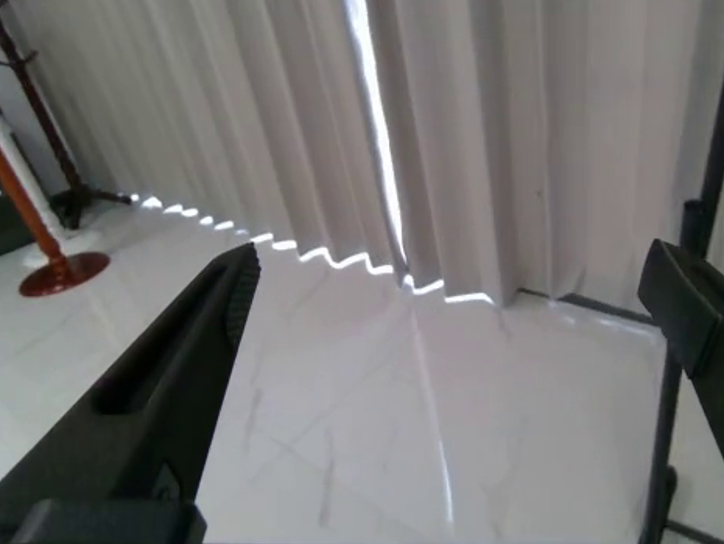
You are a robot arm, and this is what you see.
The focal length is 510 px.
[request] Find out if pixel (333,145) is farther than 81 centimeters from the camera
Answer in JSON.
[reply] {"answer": true}
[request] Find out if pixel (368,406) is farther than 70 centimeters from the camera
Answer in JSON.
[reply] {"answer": true}
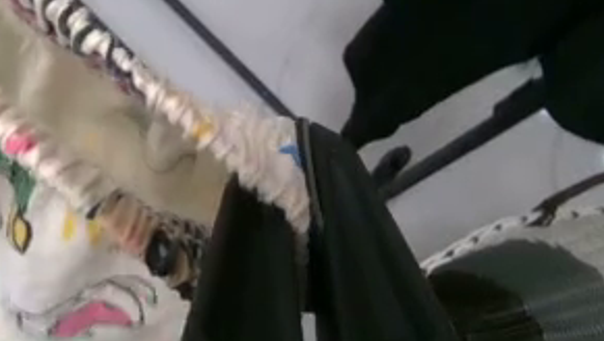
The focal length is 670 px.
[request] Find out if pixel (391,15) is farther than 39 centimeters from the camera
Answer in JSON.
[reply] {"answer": true}
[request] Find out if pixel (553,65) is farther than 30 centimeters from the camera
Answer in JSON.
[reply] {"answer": true}
